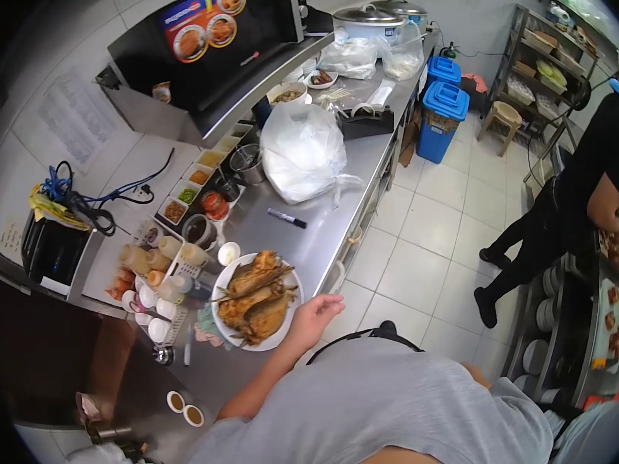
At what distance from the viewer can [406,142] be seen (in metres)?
1.782

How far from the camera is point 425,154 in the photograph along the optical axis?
5.512ft

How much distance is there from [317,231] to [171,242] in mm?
406

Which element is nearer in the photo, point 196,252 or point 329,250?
point 196,252

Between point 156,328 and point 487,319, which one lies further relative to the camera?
point 487,319

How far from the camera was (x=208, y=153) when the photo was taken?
79.5 centimetres

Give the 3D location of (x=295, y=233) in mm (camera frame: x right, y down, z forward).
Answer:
(-40, 4, 686)

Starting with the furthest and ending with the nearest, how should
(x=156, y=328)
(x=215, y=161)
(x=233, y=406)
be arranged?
(x=215, y=161) → (x=156, y=328) → (x=233, y=406)

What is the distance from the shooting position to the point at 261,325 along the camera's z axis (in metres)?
0.528

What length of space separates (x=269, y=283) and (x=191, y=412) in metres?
0.486

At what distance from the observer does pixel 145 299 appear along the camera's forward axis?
582mm

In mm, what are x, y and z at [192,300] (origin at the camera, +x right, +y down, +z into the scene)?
(-381, 218, 679)

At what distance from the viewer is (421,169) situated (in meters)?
1.691

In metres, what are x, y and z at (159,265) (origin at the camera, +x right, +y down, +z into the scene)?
(-0.403, 0.087, 0.538)

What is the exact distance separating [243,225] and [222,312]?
0.293 meters

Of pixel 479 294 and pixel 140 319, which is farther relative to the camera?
pixel 479 294

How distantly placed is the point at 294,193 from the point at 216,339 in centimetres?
47.9

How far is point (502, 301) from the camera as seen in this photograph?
1107mm

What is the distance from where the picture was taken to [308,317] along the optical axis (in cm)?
39.3

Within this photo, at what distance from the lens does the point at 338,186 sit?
688mm

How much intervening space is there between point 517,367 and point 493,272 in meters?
0.684

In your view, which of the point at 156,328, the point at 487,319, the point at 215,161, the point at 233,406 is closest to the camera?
the point at 233,406

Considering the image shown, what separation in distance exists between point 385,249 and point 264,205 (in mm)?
1007
